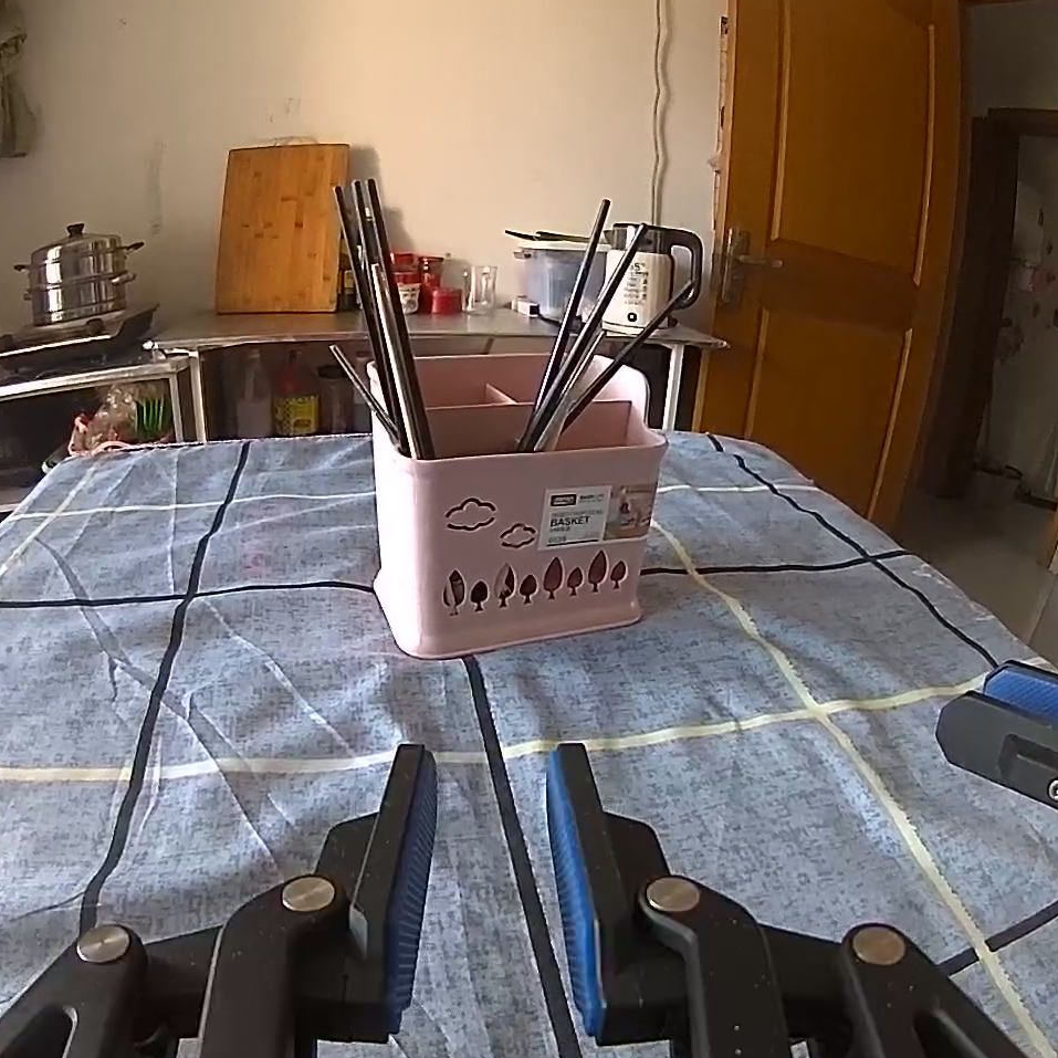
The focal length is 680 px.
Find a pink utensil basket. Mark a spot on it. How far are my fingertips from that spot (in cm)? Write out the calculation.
Where the fingertips would meet: pixel (496, 765), depth: about 13.1 cm
Pink utensil basket: pixel (478, 525), depth: about 33.7 cm
Ahead = object depth - fingertip depth = 33.7 - 13.1 = 20.6 cm
Right of the fingertips: about -0.9 cm
Down from the fingertips: about -6.6 cm
Distance = sqrt(ahead^2 + right^2 + down^2) = sqrt(20.6^2 + (-0.9)^2 + (-6.6)^2) = 21.7 cm
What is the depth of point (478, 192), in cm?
152.3
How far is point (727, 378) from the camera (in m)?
1.522
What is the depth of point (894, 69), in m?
1.138
